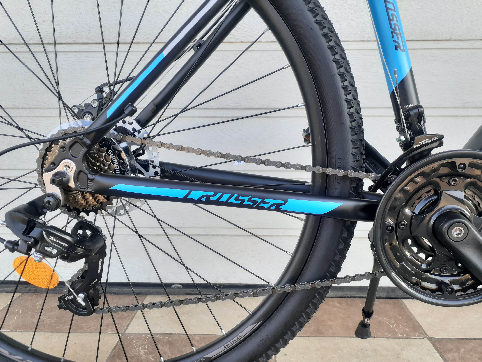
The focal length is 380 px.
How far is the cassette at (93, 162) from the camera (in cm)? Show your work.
Edge pixels: (77, 127), (77, 213)
Physical span ≈ 10.9 cm
Apparent span = 213 - 127 = 86 px
Distance from the camera = focal length × physical span / apparent span = 380 × 10.9 / 86 = 48.2 cm
